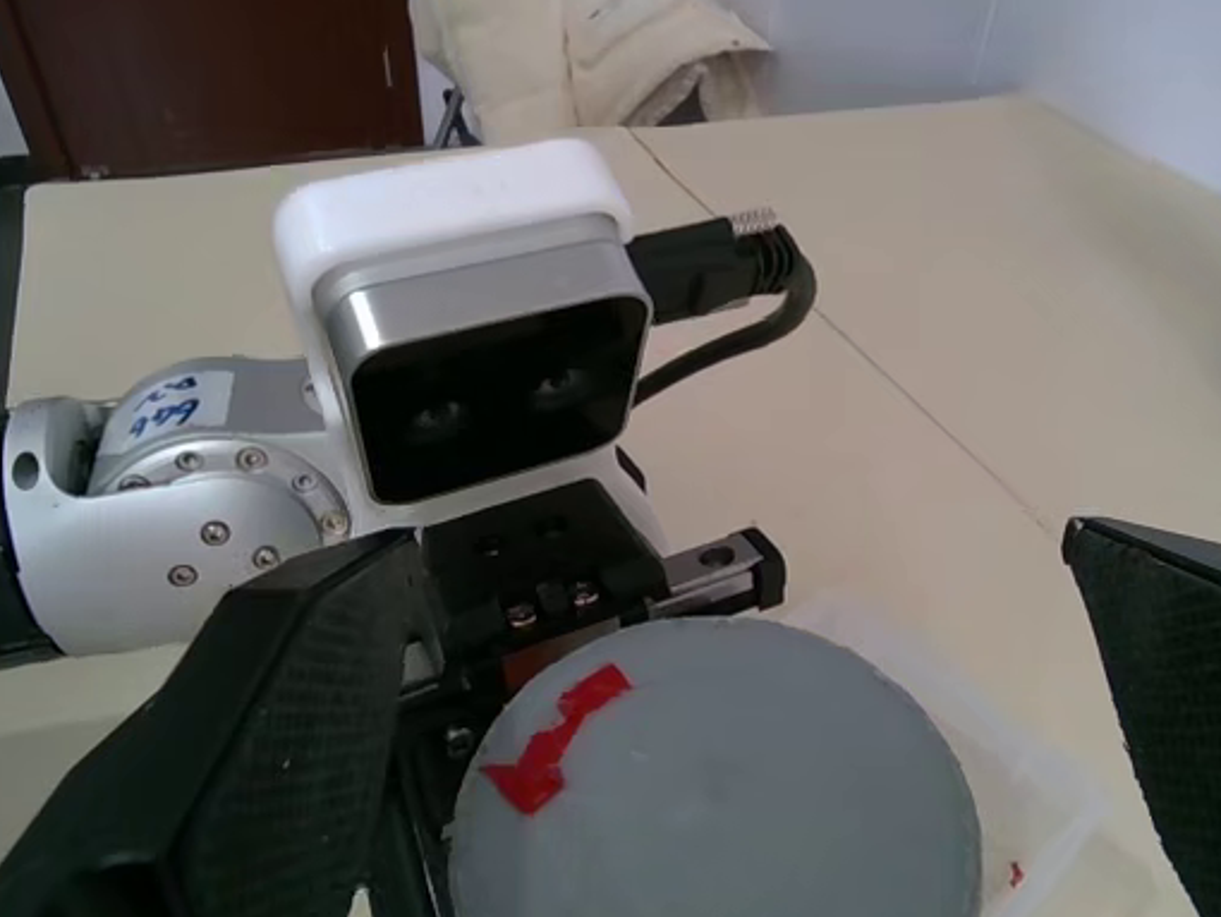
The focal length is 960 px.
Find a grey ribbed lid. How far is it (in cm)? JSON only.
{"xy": [748, 872], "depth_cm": 7.1}
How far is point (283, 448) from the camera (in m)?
0.194
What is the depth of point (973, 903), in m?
0.072
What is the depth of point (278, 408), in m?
0.201
